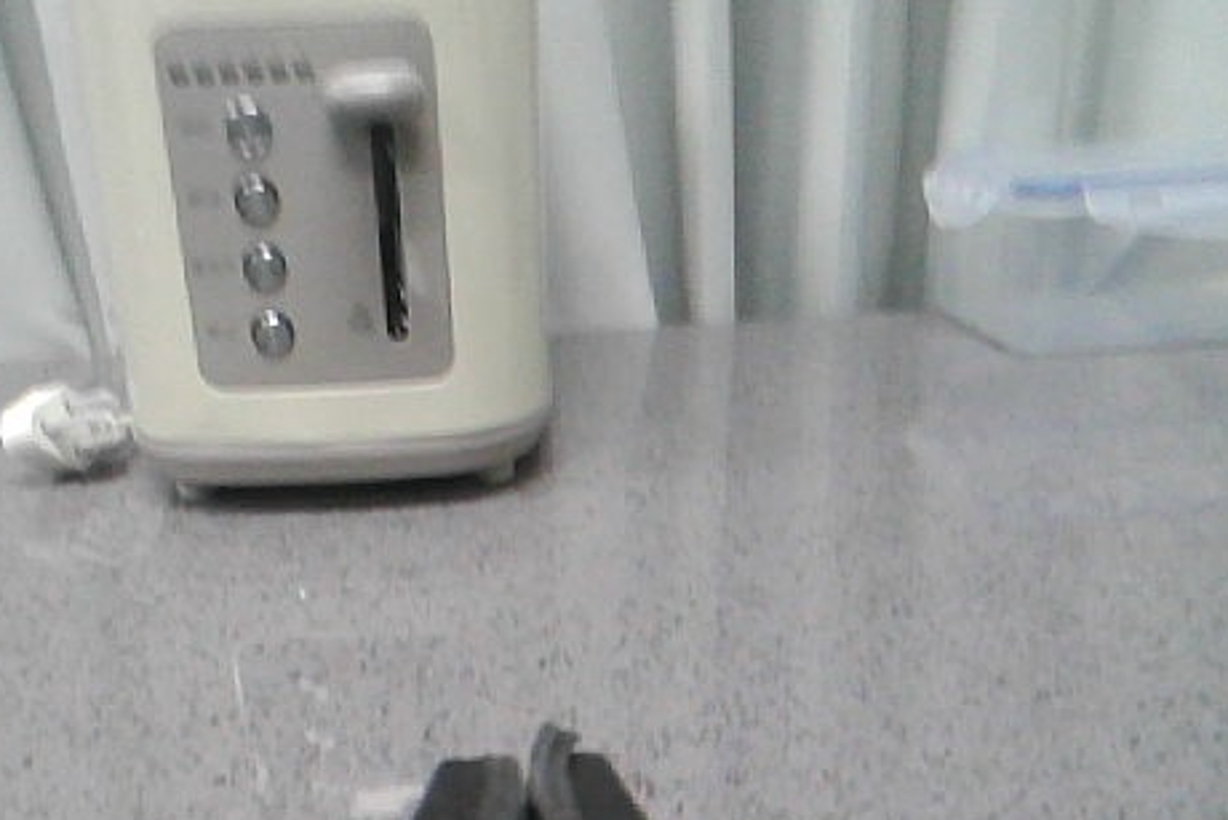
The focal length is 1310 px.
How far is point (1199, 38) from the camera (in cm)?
67.1
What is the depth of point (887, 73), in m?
0.68
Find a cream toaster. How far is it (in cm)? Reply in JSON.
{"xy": [335, 212], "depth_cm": 40.8}
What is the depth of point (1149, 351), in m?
0.59
